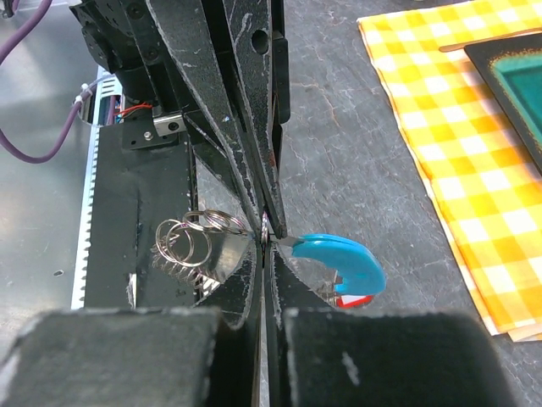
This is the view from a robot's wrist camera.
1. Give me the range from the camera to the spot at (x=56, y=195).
Approx. 39.4 cm
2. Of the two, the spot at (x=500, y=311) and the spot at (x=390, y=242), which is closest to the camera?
The spot at (x=500, y=311)
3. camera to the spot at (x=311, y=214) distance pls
Approx. 36.1 cm
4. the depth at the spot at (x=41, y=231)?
Approx. 37.2 cm
